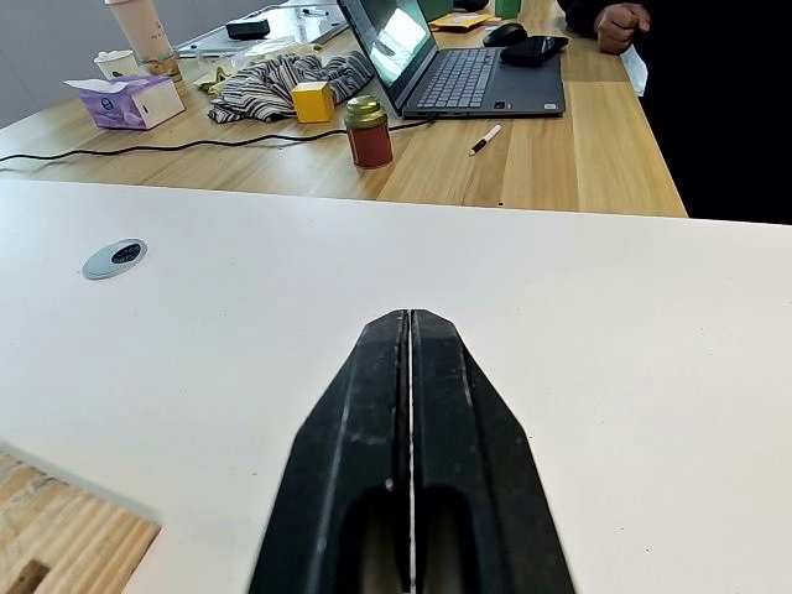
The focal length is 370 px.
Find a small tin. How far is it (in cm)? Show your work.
Pixel: (368, 131)
Opposite edges: (347, 135), (388, 128)
Span in pixels = √((388 − 347)² + (135 − 128)²) = 42 px
Real span ≈ 5.2 cm
Depth = focal length × real span ÷ span in pixels = 370 × 5.2 ÷ 42 = 45.8 cm
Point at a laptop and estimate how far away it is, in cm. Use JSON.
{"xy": [451, 61], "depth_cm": 74.3}
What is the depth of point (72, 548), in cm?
18.2
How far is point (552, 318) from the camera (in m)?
0.276
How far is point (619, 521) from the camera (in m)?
0.183
